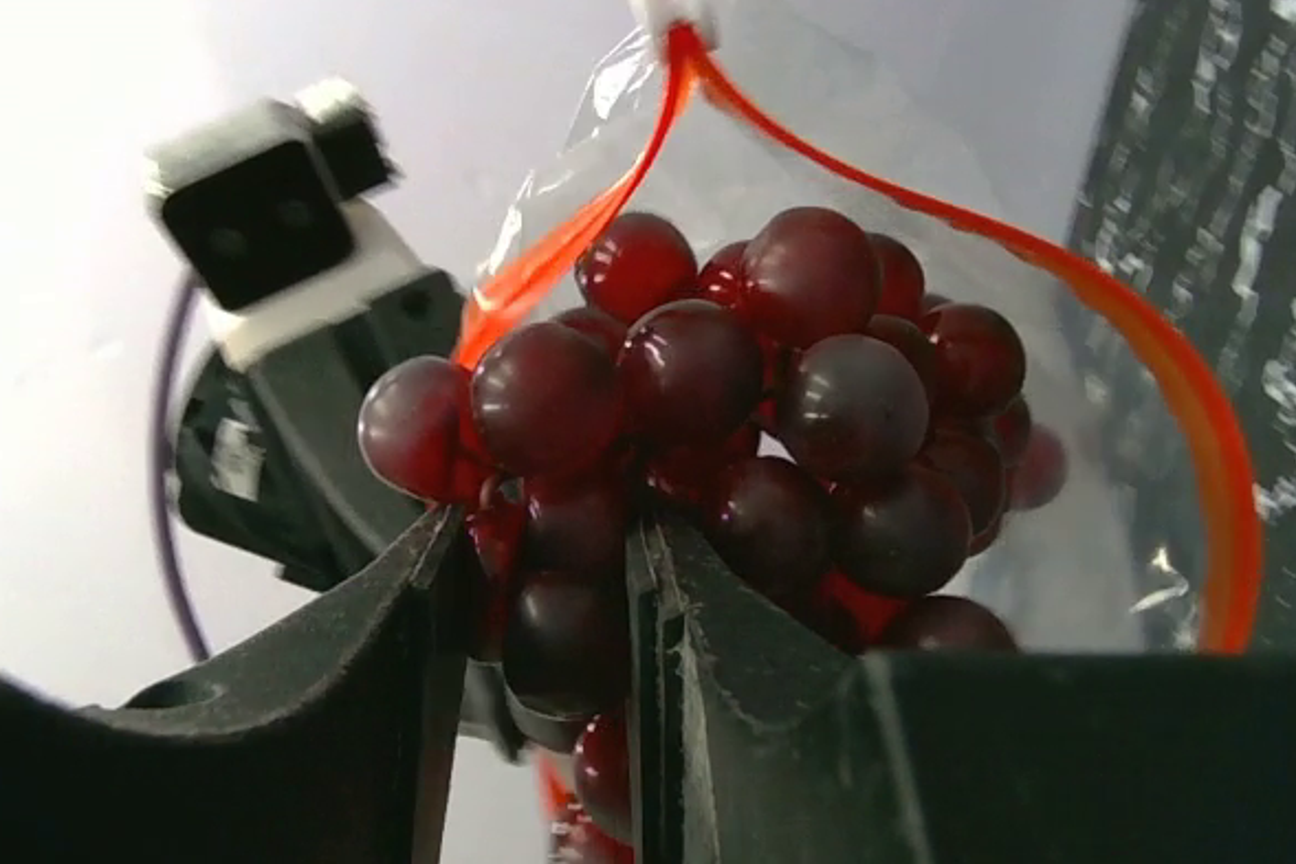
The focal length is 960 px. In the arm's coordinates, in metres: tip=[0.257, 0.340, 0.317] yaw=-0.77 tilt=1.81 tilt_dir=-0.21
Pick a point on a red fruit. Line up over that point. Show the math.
Red fruit: pixel (810, 267)
Where the gripper would land: right of the image
Error right in the image ~ 0.044 m, after correcting for the viewing angle (in raw pixels, the point is left of the landing spot)
Error up in the image ~ -0.019 m
Image right, in the arm's axes = (cos(yaw), sin(yaw)) = (cos(-0.77), sin(-0.77)) = (0.718, -0.696)
Image up, in the arm's axes = (-sin(yaw), cos(yaw)) = (0.696, 0.718)
Move = error right * image right + error up * image up = 0.044 * (0.718, -0.696) + (-0.019) * (0.696, 0.718) = (0.018, -0.044) m
Target = tip + move = (0.257, 0.340) + (0.018, -0.044) = (0.275, 0.296) m
Length of the move = sqrt(0.018**2 + (-0.044)**2) = 0.048 m
Lined up to begin with (within 0.02 m)? 0.048 >= 0.02, so no
